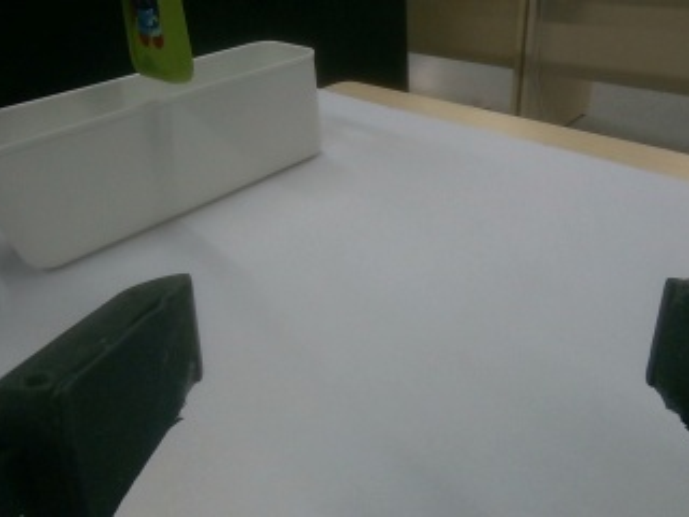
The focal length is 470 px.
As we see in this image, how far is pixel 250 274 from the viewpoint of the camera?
321 millimetres

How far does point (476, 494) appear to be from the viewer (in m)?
0.183

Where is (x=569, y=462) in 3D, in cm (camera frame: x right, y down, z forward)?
(9.4, 8.5, 18.7)

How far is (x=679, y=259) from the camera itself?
0.899 ft

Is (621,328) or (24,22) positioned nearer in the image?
(621,328)

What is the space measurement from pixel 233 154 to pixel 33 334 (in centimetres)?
19.3

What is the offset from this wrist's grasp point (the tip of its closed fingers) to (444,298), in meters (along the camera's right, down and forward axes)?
(0.043, 0.015, 0.166)

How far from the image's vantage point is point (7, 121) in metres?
0.379

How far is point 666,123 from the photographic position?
1.930m

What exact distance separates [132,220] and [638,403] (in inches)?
13.89

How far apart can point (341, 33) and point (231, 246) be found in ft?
3.561

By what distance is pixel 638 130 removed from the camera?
1.915 metres

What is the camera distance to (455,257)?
1.007ft

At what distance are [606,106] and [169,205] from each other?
92.61 inches

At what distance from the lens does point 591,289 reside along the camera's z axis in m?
0.265

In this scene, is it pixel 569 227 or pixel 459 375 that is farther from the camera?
pixel 569 227

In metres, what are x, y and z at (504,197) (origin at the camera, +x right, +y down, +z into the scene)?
(0.127, -0.048, 0.360)

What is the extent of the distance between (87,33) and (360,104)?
0.461 meters

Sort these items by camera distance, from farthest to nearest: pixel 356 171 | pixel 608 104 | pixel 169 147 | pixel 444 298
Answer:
pixel 608 104, pixel 356 171, pixel 169 147, pixel 444 298

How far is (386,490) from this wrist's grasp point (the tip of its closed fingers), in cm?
11.7

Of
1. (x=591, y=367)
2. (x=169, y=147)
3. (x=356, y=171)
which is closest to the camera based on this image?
(x=591, y=367)

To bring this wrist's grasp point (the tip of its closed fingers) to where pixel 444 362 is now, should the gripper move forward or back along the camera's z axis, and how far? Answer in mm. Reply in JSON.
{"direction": "forward", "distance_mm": 127}

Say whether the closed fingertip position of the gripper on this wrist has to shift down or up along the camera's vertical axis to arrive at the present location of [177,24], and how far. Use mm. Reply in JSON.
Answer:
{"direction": "up", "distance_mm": 153}

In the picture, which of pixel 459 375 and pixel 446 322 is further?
pixel 446 322

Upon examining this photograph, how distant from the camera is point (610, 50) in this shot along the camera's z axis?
1.443m

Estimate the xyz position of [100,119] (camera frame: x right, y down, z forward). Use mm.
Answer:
(-163, -94, 325)

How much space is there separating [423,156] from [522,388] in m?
0.268
